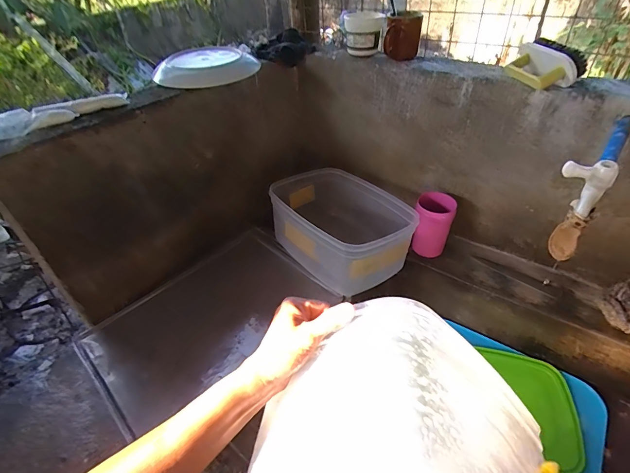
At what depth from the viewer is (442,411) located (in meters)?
0.274

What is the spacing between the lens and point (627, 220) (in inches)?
26.17

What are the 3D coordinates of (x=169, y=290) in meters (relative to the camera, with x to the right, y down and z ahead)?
(-0.324, 0.121, 0.791)

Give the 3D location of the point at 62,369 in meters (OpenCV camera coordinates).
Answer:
(-1.021, 0.538, 1.433)

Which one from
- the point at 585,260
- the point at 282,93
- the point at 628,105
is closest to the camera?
the point at 628,105

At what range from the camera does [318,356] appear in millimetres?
334

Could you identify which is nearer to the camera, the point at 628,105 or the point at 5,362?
the point at 628,105

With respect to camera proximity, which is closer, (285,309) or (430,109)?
(285,309)

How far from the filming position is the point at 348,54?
83.3cm

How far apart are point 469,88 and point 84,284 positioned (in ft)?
2.722

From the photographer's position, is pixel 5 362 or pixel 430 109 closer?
pixel 430 109

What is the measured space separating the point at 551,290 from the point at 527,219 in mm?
160

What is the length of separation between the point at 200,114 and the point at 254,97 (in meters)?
0.154

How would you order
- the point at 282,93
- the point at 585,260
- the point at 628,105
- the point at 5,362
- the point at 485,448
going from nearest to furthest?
the point at 485,448, the point at 628,105, the point at 585,260, the point at 282,93, the point at 5,362

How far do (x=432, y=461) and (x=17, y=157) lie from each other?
24.97 inches

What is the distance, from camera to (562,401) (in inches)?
27.37

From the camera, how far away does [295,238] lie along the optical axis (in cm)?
81.0

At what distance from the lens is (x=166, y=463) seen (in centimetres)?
29.7

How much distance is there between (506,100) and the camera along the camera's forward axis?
0.674 meters

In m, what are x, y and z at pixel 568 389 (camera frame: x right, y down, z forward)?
(0.516, 0.310, 0.721)

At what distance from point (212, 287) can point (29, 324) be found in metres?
1.374

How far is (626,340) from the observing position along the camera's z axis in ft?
2.195

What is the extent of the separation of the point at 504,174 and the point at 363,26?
1.483ft
